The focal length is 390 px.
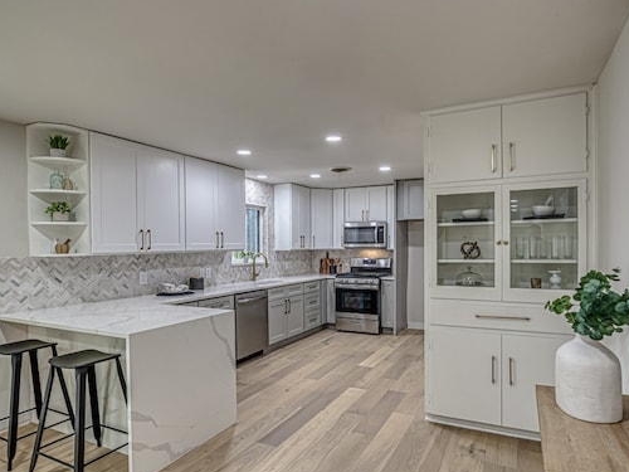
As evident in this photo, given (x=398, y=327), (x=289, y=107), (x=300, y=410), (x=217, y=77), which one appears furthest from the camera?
(x=398, y=327)

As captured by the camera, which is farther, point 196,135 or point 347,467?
point 196,135

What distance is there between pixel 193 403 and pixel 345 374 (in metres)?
1.89

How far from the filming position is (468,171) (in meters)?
2.76

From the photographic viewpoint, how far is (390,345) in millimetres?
5312

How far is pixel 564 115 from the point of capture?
245 cm

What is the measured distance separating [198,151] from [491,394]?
11.7 ft

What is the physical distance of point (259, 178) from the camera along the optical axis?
5839mm

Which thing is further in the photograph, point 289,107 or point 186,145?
point 186,145

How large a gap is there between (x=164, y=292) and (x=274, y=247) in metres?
2.34

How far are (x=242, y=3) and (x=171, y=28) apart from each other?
15.8 inches

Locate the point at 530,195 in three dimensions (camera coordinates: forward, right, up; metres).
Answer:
(2.64, 1.52, 0.28)

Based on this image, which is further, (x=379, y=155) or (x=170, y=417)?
(x=379, y=155)

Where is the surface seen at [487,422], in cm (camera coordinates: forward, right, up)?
(270, 126, -135)

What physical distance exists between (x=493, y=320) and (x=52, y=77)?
319cm

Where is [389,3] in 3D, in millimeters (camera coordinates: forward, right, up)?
(1567, 306, 938)

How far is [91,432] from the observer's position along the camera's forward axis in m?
2.95

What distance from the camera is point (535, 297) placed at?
2.55m

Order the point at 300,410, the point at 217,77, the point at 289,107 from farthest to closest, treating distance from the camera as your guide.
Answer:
the point at 300,410, the point at 289,107, the point at 217,77

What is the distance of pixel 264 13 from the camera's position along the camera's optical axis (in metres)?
1.67

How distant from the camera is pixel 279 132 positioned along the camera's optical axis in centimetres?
341

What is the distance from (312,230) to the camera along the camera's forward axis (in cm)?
670

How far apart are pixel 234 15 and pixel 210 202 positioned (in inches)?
123
